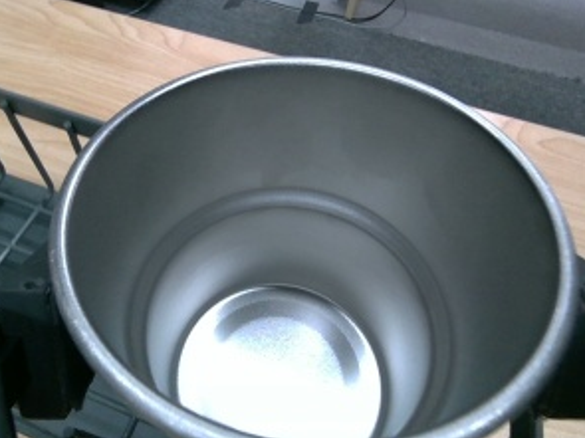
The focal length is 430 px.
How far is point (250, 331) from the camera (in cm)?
11.5
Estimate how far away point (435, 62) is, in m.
1.34
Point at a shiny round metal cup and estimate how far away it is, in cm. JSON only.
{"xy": [314, 264], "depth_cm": 11.5}
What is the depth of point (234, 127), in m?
0.09
